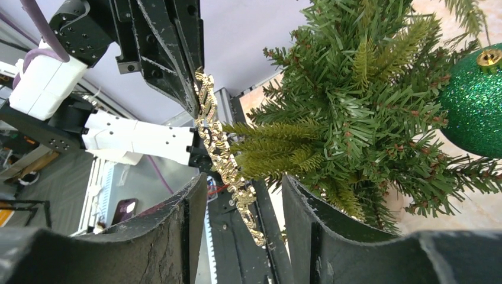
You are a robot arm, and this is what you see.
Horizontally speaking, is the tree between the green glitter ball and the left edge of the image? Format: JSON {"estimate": "yes"}
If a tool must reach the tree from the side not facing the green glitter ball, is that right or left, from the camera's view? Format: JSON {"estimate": "left"}
